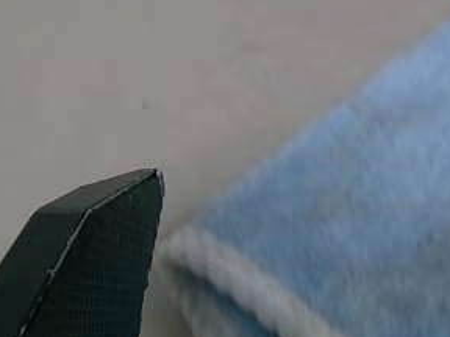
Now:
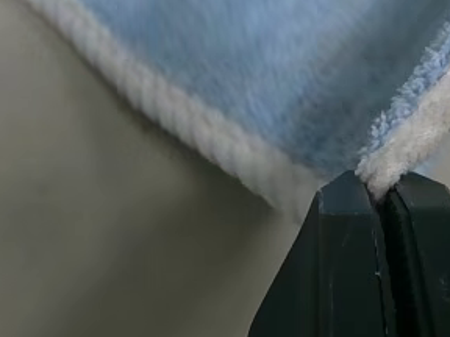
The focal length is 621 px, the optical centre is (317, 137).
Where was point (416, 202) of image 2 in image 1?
on the gripper
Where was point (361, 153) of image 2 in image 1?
moved
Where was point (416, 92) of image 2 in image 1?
moved
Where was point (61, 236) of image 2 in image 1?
out of view
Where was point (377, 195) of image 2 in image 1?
on the gripper
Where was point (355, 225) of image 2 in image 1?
on the gripper
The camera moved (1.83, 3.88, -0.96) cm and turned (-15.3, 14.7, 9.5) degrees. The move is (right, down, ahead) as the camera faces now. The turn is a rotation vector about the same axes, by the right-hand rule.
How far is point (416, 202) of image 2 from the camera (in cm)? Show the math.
In image 1: it moves with the camera, so can't triangulate
Estimated depth ≈ 8.0 cm
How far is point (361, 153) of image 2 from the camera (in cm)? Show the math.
In image 1: it moved, so can't triangulate
Estimated depth ≈ 9.1 cm
